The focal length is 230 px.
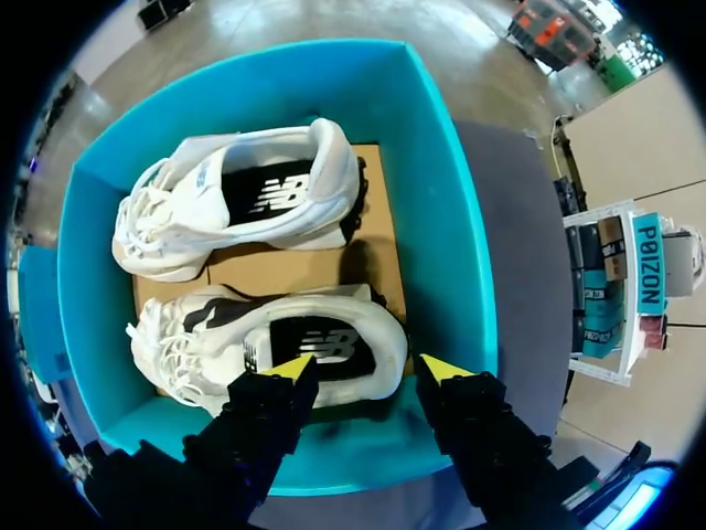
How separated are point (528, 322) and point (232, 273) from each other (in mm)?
386

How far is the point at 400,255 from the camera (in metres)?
0.23

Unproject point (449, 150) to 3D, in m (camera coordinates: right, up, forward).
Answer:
(0.045, 0.067, 0.111)

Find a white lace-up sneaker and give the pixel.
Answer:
(276,345)

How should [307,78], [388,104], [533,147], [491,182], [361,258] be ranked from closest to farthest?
[307,78] < [388,104] < [361,258] < [491,182] < [533,147]

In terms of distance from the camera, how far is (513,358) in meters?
0.27

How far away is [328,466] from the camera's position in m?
0.11

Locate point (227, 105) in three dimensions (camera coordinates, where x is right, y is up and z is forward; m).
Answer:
(-0.119, 0.140, 0.131)

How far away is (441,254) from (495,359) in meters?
0.07

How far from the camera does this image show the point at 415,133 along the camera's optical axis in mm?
143

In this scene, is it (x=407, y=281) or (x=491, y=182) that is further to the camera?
(x=491, y=182)

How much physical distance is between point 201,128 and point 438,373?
10.27 inches

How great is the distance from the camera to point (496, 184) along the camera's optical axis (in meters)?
0.27

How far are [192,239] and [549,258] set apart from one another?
0.43 meters

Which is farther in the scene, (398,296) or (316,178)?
(398,296)

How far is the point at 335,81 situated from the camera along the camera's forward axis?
140 millimetres

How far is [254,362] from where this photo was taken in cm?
12.5

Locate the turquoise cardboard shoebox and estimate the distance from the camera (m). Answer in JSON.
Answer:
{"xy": [444, 221], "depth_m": 0.136}

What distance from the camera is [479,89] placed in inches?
43.74
